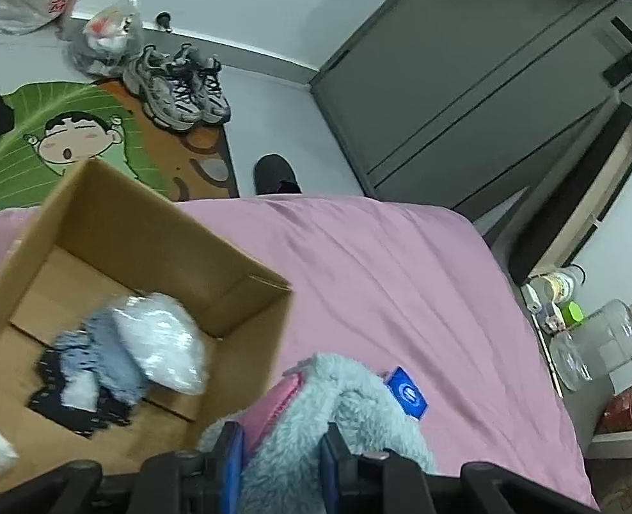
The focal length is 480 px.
distant one of the open cardboard box at (83, 214), the grey wardrobe at (480, 54):
the grey wardrobe
depth reading for the green cartoon mat at (32, 150):
808 millimetres
the point at (27, 135) camera range:
818 millimetres
